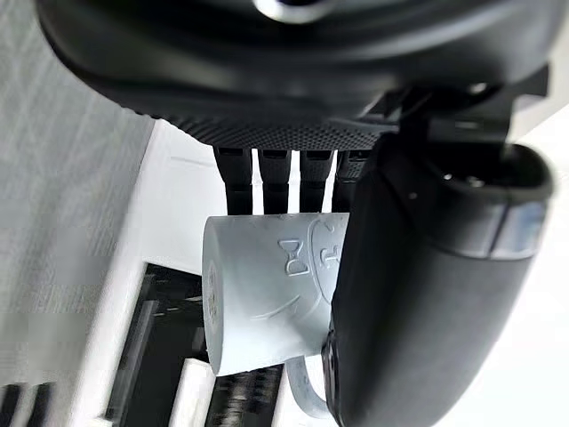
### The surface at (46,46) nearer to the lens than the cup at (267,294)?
No.

